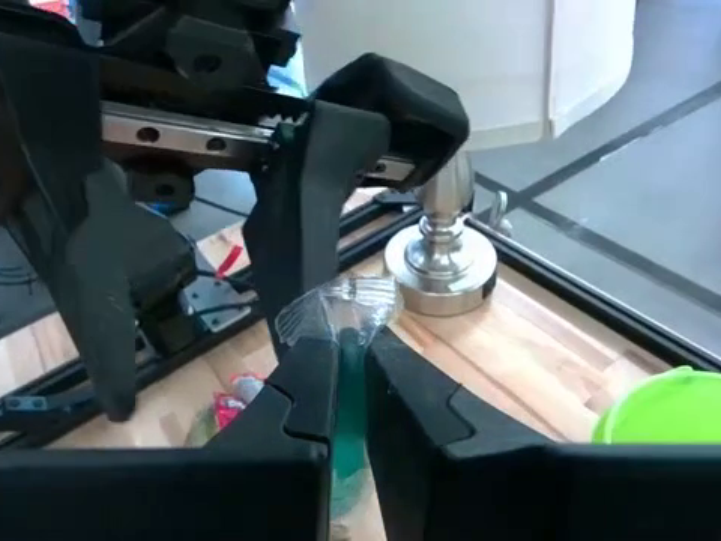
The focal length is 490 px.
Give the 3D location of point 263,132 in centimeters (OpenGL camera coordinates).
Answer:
(-3.0, 4.3, -15.0)

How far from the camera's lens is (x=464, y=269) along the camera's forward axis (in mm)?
549

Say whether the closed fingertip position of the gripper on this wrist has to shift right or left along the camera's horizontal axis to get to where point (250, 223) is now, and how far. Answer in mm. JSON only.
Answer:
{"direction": "left", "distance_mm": 36}

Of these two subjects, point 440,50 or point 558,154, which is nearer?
point 440,50

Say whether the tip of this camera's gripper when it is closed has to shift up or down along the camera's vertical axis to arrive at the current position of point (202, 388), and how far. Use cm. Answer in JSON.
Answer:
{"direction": "down", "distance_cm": 10.5}

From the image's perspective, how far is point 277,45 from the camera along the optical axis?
0.469 feet

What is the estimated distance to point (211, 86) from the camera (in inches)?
5.27

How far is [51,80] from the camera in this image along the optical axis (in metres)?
0.10

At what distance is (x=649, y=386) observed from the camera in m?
0.35

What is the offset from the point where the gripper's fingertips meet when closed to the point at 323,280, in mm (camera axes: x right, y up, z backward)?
(-9, 15, -15)

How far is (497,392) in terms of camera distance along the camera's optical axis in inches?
18.79

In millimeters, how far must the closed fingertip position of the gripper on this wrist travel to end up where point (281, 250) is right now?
41

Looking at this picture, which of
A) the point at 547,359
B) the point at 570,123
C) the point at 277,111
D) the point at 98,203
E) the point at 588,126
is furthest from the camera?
the point at 588,126

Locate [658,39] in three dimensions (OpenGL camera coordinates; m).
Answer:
(1.902, 1.480, -3.290)

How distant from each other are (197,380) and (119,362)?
1.437ft

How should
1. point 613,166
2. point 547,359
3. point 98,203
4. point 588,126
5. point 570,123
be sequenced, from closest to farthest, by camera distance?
1. point 98,203
2. point 570,123
3. point 547,359
4. point 613,166
5. point 588,126

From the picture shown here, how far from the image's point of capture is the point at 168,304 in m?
0.49

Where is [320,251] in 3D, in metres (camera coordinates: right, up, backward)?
(-0.011, 0.005, -0.127)

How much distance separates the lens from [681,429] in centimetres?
37.8

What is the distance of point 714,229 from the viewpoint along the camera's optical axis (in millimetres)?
1892

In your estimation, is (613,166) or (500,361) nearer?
(500,361)

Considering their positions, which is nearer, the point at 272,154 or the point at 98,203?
the point at 98,203

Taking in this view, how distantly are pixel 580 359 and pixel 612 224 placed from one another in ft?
5.40

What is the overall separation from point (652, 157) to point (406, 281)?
219.1 cm

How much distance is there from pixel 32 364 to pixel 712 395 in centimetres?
63.9

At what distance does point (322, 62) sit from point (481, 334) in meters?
0.33

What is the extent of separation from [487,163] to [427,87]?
7.582 ft
